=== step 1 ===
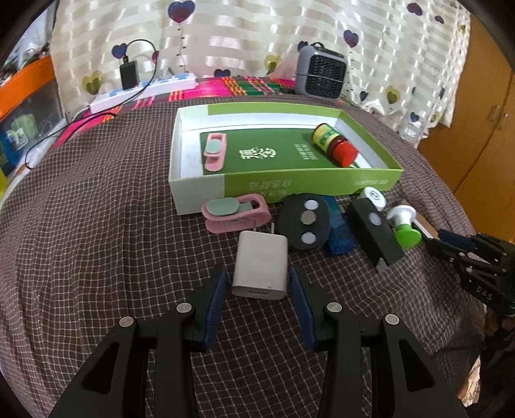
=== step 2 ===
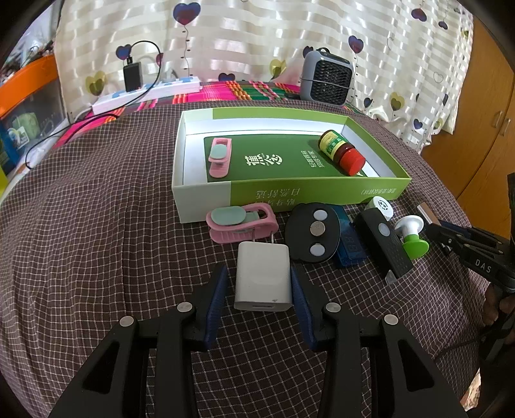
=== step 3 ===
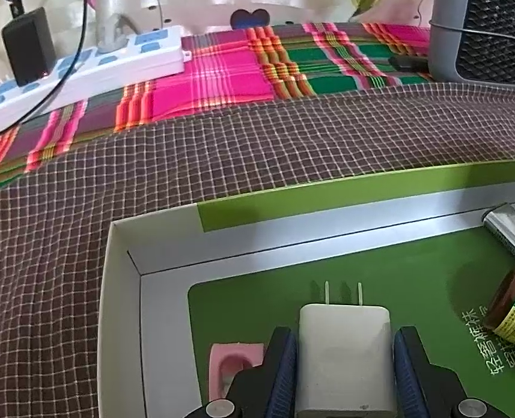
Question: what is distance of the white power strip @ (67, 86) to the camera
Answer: 294 millimetres

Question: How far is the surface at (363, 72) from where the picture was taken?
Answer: 303 millimetres

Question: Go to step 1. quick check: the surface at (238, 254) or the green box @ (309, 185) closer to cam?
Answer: the surface at (238, 254)

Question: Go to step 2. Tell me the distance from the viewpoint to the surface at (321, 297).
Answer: 83 millimetres

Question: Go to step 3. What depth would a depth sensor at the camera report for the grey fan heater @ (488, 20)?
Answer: 229 millimetres

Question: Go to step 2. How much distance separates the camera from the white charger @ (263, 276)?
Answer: 107 millimetres

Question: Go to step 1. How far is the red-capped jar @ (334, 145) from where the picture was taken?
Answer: 195 millimetres

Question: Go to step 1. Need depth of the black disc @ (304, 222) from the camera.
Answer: 138 millimetres

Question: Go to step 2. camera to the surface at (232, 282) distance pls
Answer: 121 millimetres

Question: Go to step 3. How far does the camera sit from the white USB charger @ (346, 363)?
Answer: 106 millimetres

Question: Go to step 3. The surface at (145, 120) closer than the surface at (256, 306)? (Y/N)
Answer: N

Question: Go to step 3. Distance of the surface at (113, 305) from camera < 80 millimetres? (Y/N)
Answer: N

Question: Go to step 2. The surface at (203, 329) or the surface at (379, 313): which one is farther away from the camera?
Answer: the surface at (379, 313)

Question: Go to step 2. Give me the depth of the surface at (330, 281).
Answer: 128 millimetres

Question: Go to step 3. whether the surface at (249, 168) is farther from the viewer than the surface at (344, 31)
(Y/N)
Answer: N

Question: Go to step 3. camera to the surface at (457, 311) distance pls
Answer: 134 millimetres

